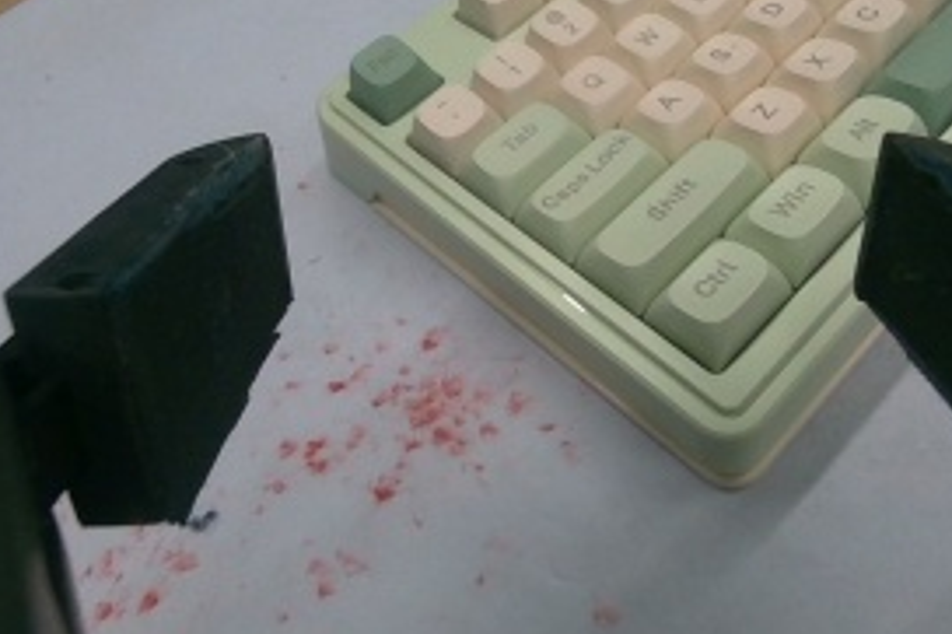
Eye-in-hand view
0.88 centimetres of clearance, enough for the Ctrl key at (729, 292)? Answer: no
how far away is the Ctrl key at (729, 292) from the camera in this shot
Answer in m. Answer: 0.138
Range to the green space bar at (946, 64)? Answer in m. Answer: 0.159
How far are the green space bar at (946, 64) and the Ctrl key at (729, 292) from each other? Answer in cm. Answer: 7.2
